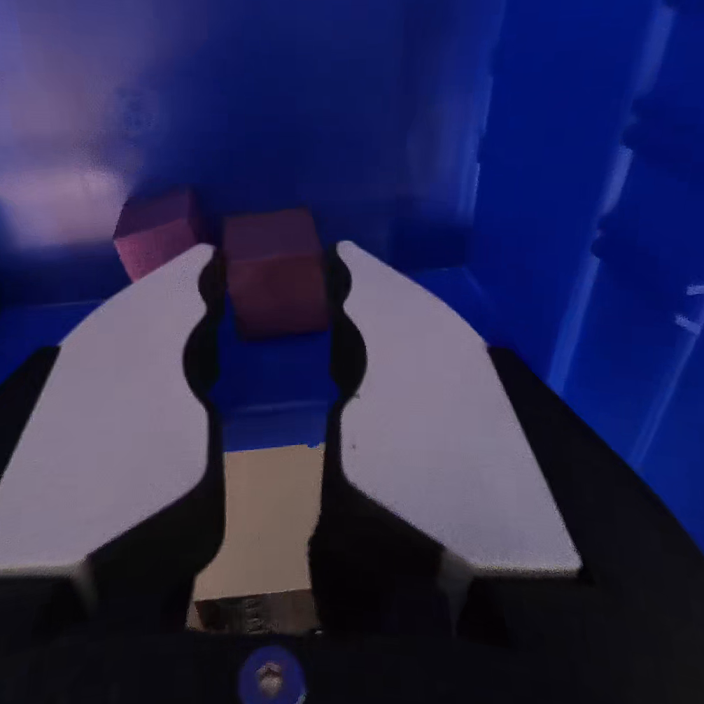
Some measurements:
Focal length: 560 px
Operator: depth check: pixel (544, 76) vs pixel (418, 397), which is farther
Robot: pixel (544, 76)
Operator: Of pixel (500, 441) and pixel (130, 161), which is a longer way from the camera?
Robot: pixel (130, 161)
Operator: please estimate depth for the purple cube seen at (274, 274)
Robot: 13.7 centimeters
Operator: How much farther from the camera is pixel (278, 477) than pixel (225, 173)?
Robot: 8.9 centimeters
Operator: What depth would a depth sensor at the camera report for pixel (99, 182)?
Robot: 14.0 centimeters
Operator: Can you estimate how far pixel (544, 76) is from the purple cube seen at (274, 274)?
Robot: 7.5 centimeters
